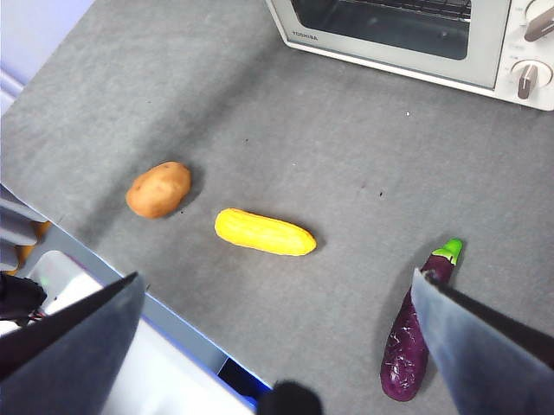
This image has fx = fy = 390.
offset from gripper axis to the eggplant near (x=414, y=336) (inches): right: 4.9 / down: 7.1
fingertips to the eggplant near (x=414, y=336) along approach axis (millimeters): 199
